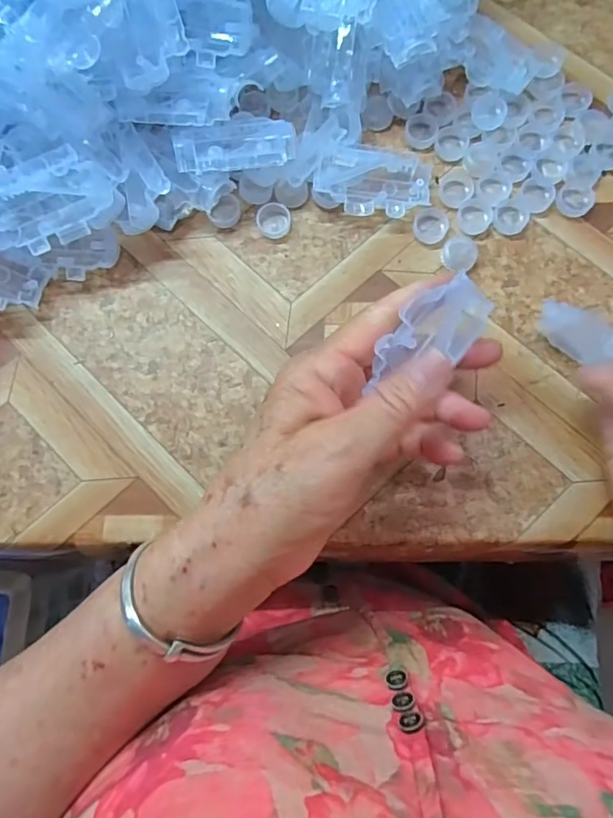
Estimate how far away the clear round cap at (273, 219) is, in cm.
32.5
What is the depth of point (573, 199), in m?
0.321
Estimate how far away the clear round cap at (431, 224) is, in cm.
32.2
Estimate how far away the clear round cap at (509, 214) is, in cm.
32.2
